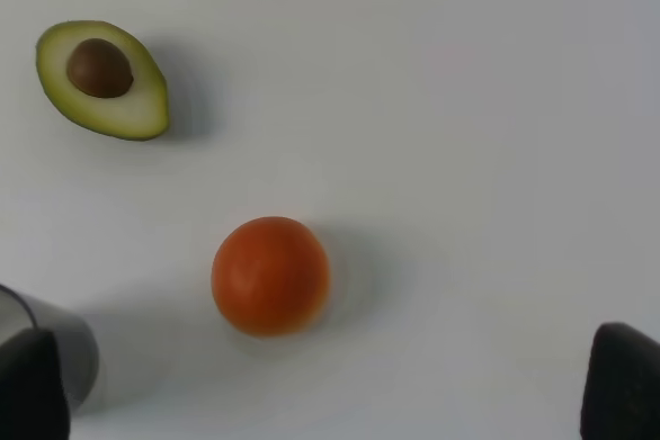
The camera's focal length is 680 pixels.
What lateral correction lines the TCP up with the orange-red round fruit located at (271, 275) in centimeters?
1.2 cm left
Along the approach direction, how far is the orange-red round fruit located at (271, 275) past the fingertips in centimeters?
Roughly 21.2 cm
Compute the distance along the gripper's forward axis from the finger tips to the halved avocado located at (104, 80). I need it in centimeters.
Roughly 30.3 cm
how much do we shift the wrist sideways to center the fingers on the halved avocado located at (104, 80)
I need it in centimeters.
11.1 cm left
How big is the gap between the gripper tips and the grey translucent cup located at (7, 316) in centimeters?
Roughly 26.4 cm
